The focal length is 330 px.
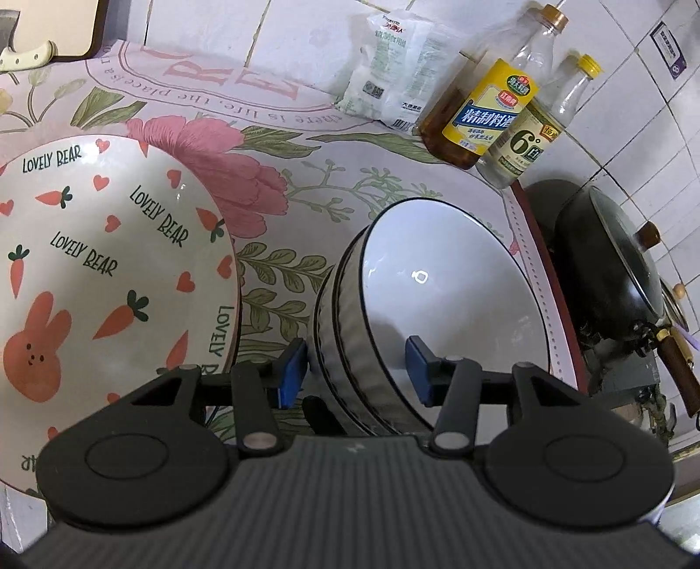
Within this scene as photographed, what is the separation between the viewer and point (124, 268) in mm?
147

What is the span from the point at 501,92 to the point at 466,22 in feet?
0.325

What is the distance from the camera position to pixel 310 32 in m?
0.310

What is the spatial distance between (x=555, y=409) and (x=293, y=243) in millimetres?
202

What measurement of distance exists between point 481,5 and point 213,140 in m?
0.339

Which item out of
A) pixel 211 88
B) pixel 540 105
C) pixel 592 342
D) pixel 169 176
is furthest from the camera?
pixel 592 342

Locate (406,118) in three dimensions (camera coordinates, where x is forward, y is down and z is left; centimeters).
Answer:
(36.6, -18.5, -6.6)

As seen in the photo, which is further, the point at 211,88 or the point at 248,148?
the point at 211,88

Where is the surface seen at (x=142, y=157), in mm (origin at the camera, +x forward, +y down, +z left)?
(160, -68, 127)

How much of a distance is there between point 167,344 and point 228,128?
0.210m

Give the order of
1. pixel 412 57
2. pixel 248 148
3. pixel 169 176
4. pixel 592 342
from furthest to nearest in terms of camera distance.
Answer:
pixel 592 342 > pixel 412 57 > pixel 248 148 > pixel 169 176

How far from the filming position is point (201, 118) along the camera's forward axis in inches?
10.19

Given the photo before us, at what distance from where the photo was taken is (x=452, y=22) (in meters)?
0.295

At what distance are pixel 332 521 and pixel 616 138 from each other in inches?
25.68

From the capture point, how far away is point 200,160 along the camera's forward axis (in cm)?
23.4

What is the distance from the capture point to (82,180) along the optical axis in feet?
0.484

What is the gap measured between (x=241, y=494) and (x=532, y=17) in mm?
466

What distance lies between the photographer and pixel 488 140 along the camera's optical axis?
0.377 meters

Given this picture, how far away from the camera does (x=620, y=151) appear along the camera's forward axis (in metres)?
0.423

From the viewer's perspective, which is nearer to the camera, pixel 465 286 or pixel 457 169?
pixel 465 286

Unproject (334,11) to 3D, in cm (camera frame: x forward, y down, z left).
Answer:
(28.8, -29.7, 2.1)

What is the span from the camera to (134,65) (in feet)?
0.836

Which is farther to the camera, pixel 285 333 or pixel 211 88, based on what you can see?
pixel 211 88
